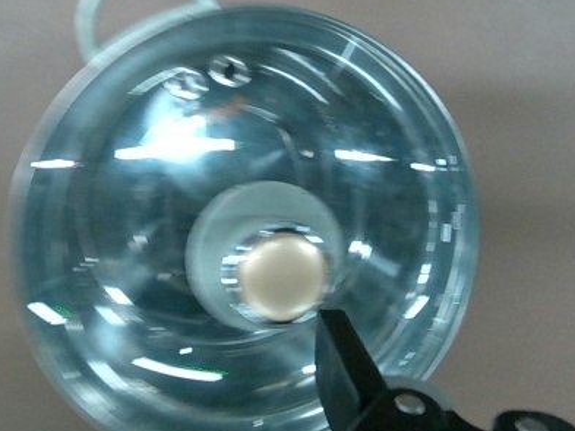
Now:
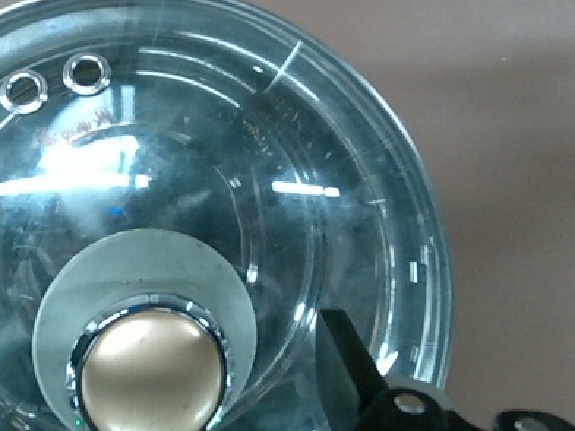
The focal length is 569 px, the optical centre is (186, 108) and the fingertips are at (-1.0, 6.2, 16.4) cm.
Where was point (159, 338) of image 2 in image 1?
[289, 245]
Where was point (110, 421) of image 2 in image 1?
[259, 301]
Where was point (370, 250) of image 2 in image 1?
[412, 212]
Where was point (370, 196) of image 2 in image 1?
[418, 169]
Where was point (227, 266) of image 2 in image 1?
[324, 209]
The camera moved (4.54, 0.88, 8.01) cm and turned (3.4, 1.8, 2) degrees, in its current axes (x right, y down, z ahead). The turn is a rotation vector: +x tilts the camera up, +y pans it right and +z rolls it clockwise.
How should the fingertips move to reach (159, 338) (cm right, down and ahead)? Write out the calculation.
In image 1: (289, 245)
Lens distortion: small
Corrected for the turn = (289, 245) rotated by (-3.4, -1.8, -2) degrees = (277, 277)
Disparity in x = 277 − 159 = 118 px
Pixels from centre = 277 − 186 = 91 px
Depth = (focal length × move right − pixels from centre × move ahead) ÷ disparity = (569 × 4.54 − 91 × 8.01) ÷ 118 = (2583.26 − 728.91) ÷ 118 = 1854.35 ÷ 118 = 15.7 cm
Right of the camera = (x − centre x) × depth ÷ focal length = (159 − 186) × 15.7 ÷ 569 = -0.7 cm
Down from the camera = (y − centre y) × depth ÷ focal length = (338 − 108) × 15.7 ÷ 569 = 6.3 cm
Offset = (right, down, depth) − fingertips = (-0.7, 6.3, 15.7) − (-1.0, 6.2, 16.4) = (0.3, 0.1, -0.7) cm
Between the fingers? yes
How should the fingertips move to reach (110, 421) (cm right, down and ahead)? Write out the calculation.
In image 1: (259, 301)
Lens distortion: small
Corrected for the turn = (259, 301) rotated by (-3.4, -1.8, -2) degrees = (250, 336)
Disparity in x = 250 − 110 = 140 px
Pixels from centre = 250 − 186 = 64 px
Depth = (focal length × move right − pixels from centre × move ahead) ÷ disparity = (569 × 4.54 − 64 × 8.01) ÷ 140 = (2583.26 − 512.64) ÷ 140 = 2070.62 ÷ 140 = 14.8 cm
Right of the camera = (x − centre x) × depth ÷ focal length = (110 − 186) × 14.8 ÷ 569 = -2.0 cm
Down from the camera = (y − centre y) × depth ÷ focal length = (421 − 108) × 14.8 ÷ 569 = 8.1 cm
Offset = (right, down, depth) − fingertips = (-2.0, 8.1, 14.8) − (-1.0, 6.2, 16.4) = (-1.0, 1.9, -1.6) cm
Between the fingers? no
